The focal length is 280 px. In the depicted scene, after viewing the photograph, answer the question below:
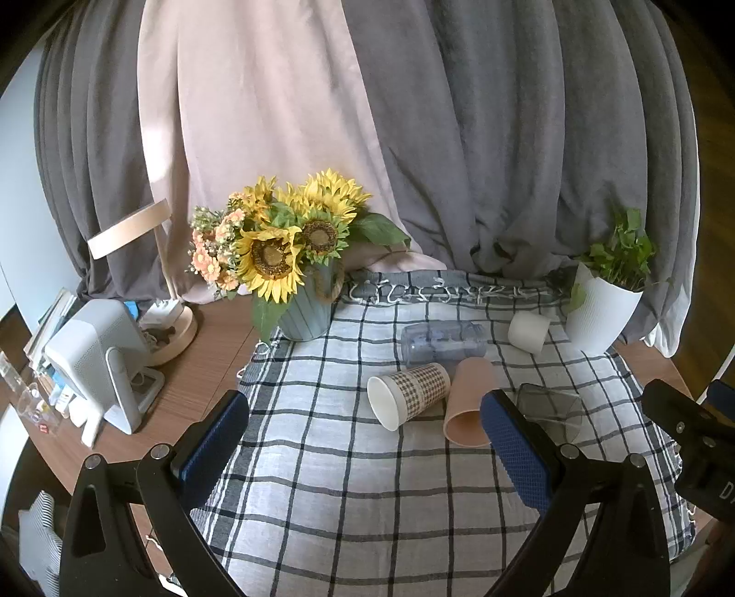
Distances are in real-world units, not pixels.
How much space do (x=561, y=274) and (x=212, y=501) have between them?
0.749m

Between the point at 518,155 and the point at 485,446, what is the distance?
47.3 cm

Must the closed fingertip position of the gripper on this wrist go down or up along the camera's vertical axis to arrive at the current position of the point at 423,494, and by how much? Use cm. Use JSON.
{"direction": "down", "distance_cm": 17.2}

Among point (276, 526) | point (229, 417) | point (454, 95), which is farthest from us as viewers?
point (454, 95)

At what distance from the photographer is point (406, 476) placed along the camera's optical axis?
28.7cm

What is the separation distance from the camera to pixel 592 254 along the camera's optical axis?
0.312 m

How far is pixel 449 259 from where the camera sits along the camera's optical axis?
1.899 ft

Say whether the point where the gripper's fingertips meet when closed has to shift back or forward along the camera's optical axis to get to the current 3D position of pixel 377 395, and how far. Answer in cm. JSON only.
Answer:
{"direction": "forward", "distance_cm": 21.3}

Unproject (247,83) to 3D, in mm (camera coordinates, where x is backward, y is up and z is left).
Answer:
(-337, 395, 201)

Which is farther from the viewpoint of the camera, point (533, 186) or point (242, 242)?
point (533, 186)

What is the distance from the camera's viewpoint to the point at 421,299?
22.30 inches

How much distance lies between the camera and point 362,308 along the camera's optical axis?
55.9 centimetres

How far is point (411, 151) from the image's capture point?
42.7 cm

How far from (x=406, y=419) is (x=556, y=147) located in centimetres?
47.5

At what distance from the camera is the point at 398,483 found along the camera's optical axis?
0.921 ft

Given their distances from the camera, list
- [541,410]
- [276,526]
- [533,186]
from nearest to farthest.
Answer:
[276,526]
[541,410]
[533,186]

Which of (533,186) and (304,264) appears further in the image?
(533,186)

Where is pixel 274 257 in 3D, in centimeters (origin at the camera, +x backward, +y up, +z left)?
(-32.3, 6.5, 10.8)

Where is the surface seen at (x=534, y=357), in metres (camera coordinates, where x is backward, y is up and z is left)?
(-0.417, -0.079, -0.291)

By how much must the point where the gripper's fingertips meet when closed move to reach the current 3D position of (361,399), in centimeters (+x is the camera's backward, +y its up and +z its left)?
(-25.4, -8.9, 0.4)

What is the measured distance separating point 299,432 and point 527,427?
1.058 ft

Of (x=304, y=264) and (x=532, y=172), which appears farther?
(x=532, y=172)

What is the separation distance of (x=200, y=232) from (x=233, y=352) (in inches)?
9.81

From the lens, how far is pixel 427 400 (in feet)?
1.089

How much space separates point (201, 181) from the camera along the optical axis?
1.457ft

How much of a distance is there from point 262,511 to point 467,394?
27.9 centimetres

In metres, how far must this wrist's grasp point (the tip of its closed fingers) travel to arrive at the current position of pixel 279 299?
0.230
